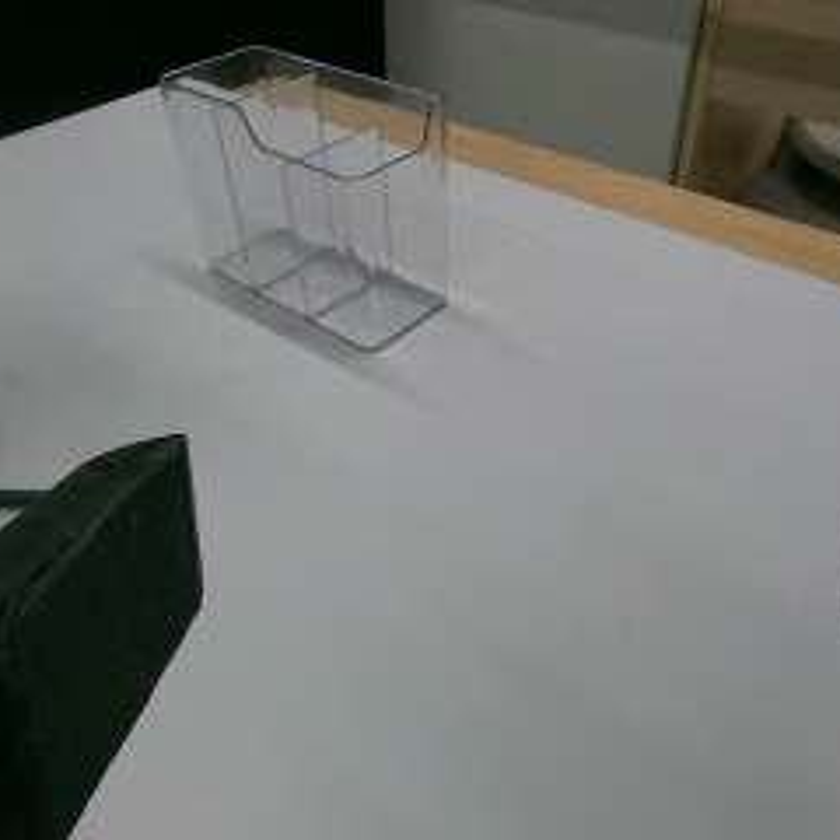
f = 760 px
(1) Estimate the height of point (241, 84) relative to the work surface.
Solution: Measured up from the work surface, point (241, 84) is at 89 mm.
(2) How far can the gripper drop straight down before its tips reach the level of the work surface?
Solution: To bring its tips level with the work surface, the hand must descend 132 mm.
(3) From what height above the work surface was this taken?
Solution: The camera is 212 mm above the work surface.
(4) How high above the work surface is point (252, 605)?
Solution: Relative to the work surface, the height of point (252, 605) is 0 mm.
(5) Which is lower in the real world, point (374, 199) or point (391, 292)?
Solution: The one that's lower is point (391, 292).
